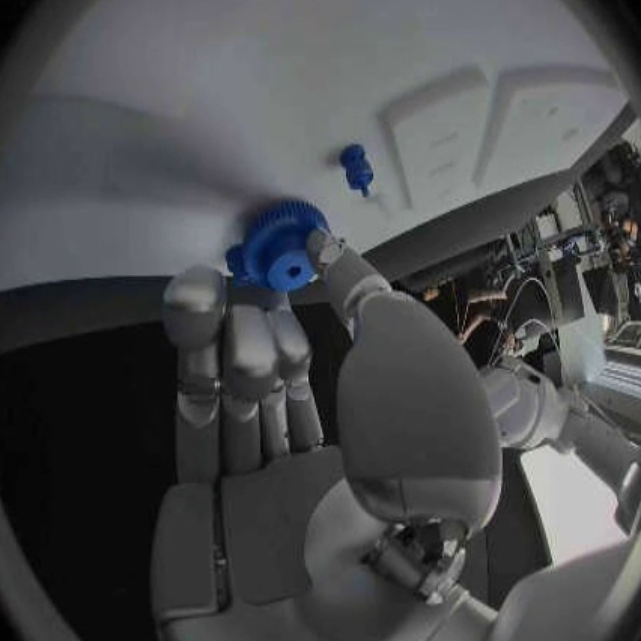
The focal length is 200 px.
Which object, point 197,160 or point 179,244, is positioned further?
point 179,244

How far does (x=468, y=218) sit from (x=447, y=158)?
8.32 inches

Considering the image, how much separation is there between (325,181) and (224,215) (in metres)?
0.060

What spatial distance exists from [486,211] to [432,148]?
242 mm

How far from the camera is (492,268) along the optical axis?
42.84 inches

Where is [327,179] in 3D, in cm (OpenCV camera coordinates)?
(0.4, -6.5, 10.7)

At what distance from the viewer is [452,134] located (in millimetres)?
79

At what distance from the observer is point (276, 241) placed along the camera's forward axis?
0.386ft

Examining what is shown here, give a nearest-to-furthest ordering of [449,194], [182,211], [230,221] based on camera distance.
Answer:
[182,211]
[230,221]
[449,194]

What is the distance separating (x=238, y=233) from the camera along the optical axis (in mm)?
126

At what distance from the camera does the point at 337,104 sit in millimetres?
64

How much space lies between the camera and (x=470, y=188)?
0.467ft

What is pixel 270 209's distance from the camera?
114 millimetres

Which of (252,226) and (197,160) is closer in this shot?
(197,160)

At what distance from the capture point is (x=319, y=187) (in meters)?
0.112

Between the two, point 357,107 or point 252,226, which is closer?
point 357,107

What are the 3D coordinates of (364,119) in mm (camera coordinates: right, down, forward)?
(19, -72, 73)

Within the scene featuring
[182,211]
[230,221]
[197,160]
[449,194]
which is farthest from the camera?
[449,194]

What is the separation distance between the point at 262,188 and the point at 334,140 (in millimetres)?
42

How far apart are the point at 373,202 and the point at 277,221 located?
3.08 inches

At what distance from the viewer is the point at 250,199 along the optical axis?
101mm

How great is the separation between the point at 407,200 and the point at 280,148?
12.0 centimetres

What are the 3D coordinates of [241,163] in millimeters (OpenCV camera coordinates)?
(-35, -56, 77)
